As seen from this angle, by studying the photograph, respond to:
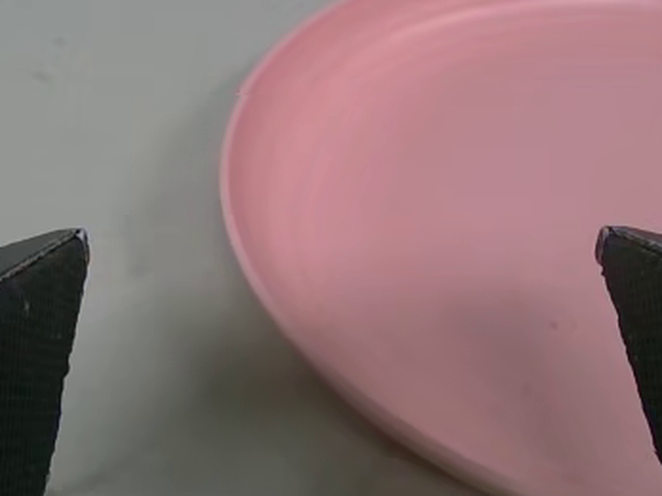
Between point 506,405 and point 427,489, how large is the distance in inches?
0.82

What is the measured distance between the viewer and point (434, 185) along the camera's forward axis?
196mm

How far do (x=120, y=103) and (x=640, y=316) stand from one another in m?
0.180

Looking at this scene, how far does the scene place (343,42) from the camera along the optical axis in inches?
9.14

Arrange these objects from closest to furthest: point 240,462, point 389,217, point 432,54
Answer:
point 240,462, point 389,217, point 432,54

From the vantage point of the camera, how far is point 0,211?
200 mm

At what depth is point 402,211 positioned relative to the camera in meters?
0.189

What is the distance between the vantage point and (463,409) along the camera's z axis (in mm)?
141

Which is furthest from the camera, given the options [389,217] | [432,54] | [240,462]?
[432,54]

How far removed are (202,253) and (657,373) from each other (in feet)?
0.381

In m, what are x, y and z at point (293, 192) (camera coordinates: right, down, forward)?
(-0.010, -0.014, 0.190)

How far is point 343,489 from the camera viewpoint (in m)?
0.139

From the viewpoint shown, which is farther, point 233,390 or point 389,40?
point 389,40

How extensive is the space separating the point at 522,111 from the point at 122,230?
117mm

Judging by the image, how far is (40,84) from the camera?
0.803 ft

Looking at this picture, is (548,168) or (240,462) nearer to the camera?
(240,462)

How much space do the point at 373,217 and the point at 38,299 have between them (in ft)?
0.367

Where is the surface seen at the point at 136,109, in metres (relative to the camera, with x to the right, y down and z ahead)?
(-0.062, -0.044, 0.231)

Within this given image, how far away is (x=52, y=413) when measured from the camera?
8.9cm

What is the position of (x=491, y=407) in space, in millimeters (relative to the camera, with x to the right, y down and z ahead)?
(29, 29, 140)

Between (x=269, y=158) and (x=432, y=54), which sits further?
(x=432, y=54)

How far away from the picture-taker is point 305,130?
0.207 metres

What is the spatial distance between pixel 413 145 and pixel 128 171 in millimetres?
80
